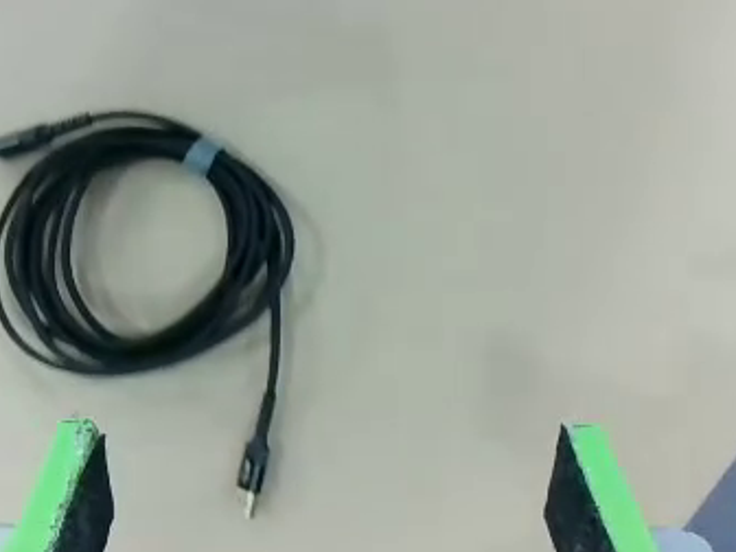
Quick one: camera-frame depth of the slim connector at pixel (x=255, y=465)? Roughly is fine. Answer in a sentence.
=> The camera is separated from the slim connector at pixel (x=255, y=465) by 35 cm.
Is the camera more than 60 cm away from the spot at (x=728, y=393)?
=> No
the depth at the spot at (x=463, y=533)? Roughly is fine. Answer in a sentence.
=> Along the camera's viewing axis, the spot at (x=463, y=533) is 36 cm out.
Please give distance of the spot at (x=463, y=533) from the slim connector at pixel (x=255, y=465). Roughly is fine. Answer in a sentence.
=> The straight-line distance between the spot at (x=463, y=533) and the slim connector at pixel (x=255, y=465) is 10 cm.
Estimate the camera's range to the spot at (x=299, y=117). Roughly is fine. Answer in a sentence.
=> The spot at (x=299, y=117) sits 38 cm from the camera.
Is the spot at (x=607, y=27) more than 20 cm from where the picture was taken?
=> Yes
